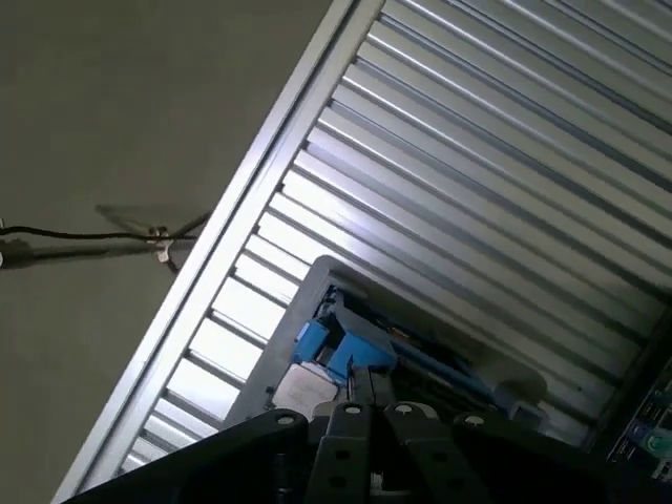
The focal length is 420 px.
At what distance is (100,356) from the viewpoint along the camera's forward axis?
1.137 m

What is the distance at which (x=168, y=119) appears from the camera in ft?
3.525

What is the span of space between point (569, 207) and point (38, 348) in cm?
133.0

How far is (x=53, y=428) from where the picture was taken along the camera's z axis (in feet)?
3.771

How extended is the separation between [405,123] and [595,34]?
170 millimetres

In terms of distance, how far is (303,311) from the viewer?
0.334 meters

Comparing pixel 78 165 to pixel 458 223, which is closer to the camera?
pixel 458 223

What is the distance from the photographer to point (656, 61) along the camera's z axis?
1.091 feet

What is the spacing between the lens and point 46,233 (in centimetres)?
110.2

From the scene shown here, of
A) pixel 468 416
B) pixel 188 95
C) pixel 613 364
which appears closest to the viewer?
pixel 468 416

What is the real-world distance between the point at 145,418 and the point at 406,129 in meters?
0.324

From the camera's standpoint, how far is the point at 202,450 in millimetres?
89

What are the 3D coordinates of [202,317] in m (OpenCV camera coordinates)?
(-0.110, 0.050, 0.344)

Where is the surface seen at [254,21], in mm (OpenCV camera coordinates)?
(-208, -610, 1065)

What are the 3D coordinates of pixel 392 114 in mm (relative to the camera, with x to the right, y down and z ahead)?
(46, -117, 339)

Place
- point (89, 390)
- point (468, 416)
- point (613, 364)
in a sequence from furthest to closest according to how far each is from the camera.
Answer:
1. point (89, 390)
2. point (613, 364)
3. point (468, 416)

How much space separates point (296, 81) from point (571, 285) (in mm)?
279

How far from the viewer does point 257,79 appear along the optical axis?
1.068 metres

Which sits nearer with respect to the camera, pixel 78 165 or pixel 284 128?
pixel 284 128

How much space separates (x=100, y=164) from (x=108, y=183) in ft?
0.181

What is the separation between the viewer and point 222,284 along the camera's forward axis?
344 mm

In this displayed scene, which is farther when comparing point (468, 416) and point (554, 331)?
point (554, 331)

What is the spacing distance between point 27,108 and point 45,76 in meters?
0.098
